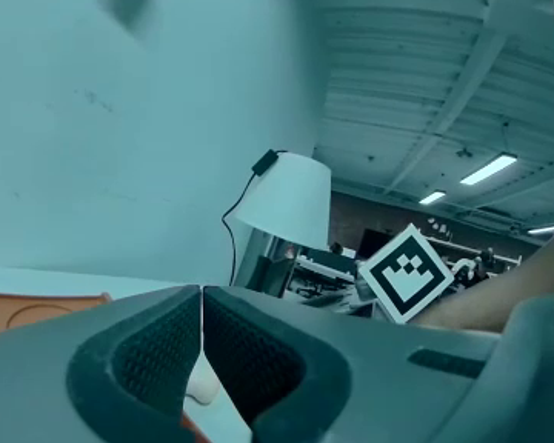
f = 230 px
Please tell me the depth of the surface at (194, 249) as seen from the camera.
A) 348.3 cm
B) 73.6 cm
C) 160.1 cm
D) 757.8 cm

B

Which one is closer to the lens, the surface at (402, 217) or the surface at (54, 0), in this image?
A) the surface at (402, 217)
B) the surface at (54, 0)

B

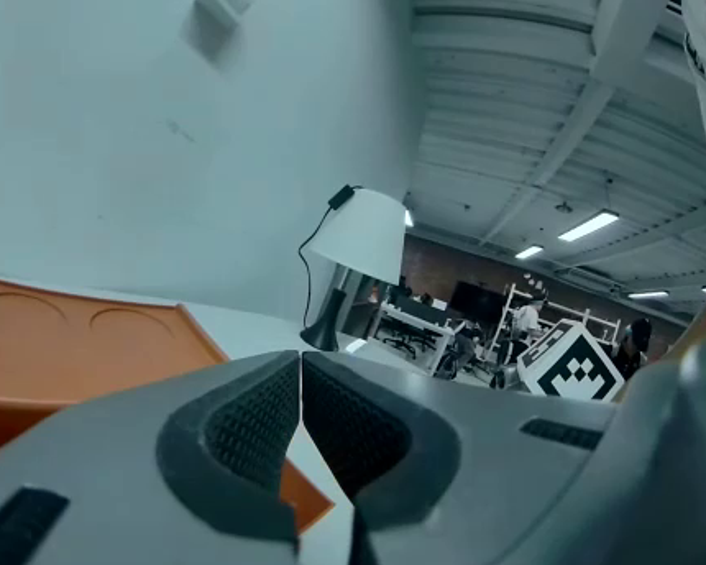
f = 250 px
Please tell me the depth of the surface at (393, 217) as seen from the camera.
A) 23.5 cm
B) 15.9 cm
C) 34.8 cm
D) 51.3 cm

D

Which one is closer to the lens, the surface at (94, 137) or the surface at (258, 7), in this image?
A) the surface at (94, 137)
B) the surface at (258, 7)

A

